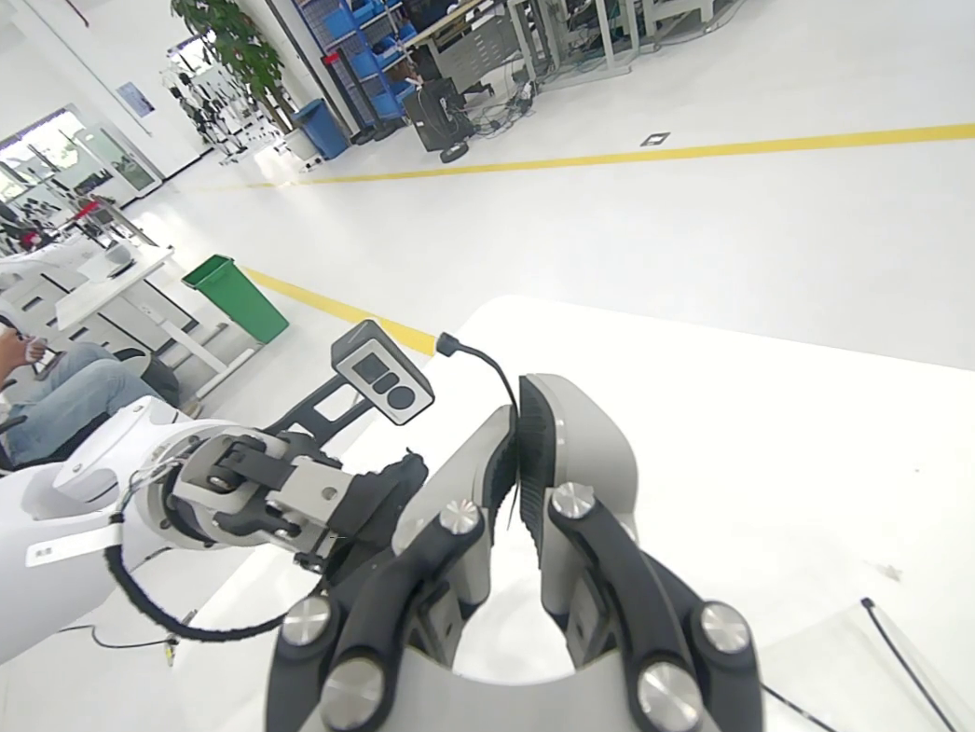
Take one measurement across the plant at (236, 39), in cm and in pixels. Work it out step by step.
True span ≈ 53.3 cm
Opposite edges: (216, 57), (254, 23)
Span in the image = √((254 - 216)² + (57 - 23)²) = 51 px
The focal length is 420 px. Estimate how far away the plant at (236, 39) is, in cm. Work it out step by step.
Depth = focal length · true span / span in the image = 420 · 53.3 / 51 = 438.9 cm
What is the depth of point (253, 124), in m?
5.068
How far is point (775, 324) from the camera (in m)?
1.247
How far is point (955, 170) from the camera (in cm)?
132.4
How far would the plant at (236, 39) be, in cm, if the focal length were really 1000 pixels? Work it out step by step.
Depth = focal length · true span / span in the image = 1000 · 53.3 / 51 = 1045.1 cm
